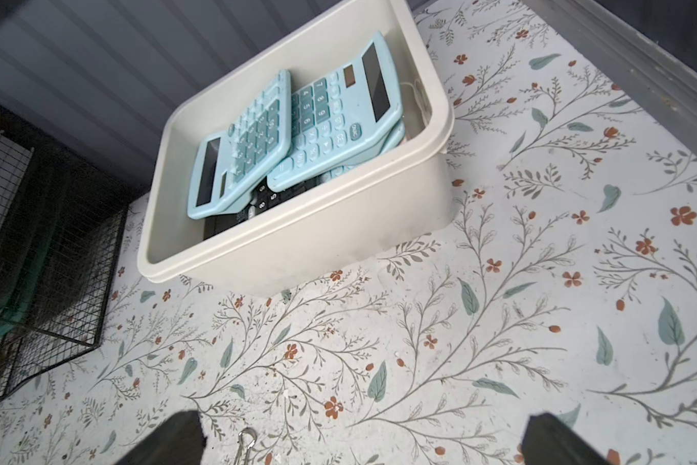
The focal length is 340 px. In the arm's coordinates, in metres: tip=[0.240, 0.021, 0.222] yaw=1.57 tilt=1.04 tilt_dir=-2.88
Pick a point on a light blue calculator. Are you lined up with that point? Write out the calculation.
Light blue calculator: pixel (348, 107)
Spot straight below the gripper: (482, 442)
Gap right in the picture ≈ -0.065 m
Gap up in the picture ≈ 0.255 m
Picture right, in the arm's axes = (cos(yaw), sin(yaw)) = (cos(1.57), sin(1.57)) = (0.001, 1.000)
Picture up, in the arm's axes = (-sin(yaw), cos(yaw)) = (-1.000, 0.001)
Move = gap right × picture right + gap up × picture up = -0.065 × (0.001, 1.000) + 0.255 × (-1.000, 0.001) = (-0.255, -0.065) m
Goal = tip + move = (0.240, 0.021) + (-0.255, -0.065) = (-0.015, -0.044) m
Distance to move = √((-0.255)² + (-0.065)²) = 0.263 m
Lined up (within 0.02 m)? 0.263 ≥ 0.02, so no
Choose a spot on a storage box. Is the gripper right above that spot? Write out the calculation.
Storage box: pixel (389, 200)
Spot straight below the gripper: (482, 442)
Gap right in the picture ≈ -0.033 m
Gap up in the picture ≈ 0.156 m
Picture right, in the arm's axes = (cos(yaw), sin(yaw)) = (cos(1.57), sin(1.57)) = (0.001, 1.000)
Picture up, in the arm's axes = (-sin(yaw), cos(yaw)) = (-1.000, 0.001)
Move = gap right × picture right + gap up × picture up = -0.033 × (0.001, 1.000) + 0.156 × (-1.000, 0.001) = (-0.156, -0.033) m
Goal = tip + move = (0.240, 0.021) + (-0.156, -0.033) = (0.084, -0.012) m
Distance to move = √((-0.156)² + (-0.033)²) = 0.159 m
Lined up (within 0.02 m)? 0.159 ≥ 0.02, so no
